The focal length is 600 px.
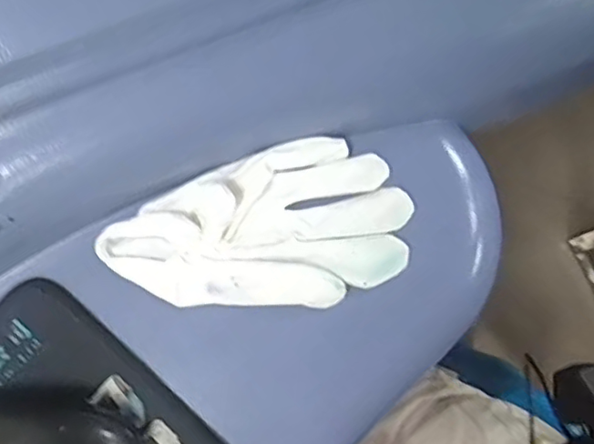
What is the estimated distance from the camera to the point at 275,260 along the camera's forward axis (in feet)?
1.038

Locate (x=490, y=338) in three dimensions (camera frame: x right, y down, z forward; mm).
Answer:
(357, 214, 1103)

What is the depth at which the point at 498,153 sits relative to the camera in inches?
45.90

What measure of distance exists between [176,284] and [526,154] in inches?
39.11

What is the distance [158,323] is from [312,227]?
0.314 feet

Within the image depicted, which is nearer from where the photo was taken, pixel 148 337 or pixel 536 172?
pixel 148 337

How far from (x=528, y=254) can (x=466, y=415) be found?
711 mm

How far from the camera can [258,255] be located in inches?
12.49

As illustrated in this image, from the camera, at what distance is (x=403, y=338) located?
32.8 centimetres

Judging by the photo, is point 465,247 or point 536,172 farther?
point 536,172

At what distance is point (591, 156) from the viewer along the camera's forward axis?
3.716 feet

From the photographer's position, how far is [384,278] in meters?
0.319

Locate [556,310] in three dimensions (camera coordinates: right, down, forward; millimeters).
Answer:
(476, 163, 1099)

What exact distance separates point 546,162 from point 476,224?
880mm

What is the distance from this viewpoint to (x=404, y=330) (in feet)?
1.077

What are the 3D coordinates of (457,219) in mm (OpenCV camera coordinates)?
(92, -1, 342)

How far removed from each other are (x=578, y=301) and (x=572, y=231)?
0.429ft

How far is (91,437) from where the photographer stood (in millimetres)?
289

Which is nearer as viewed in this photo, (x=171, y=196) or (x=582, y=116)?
(x=171, y=196)

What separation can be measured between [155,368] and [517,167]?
1.002 m

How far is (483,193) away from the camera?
356 millimetres
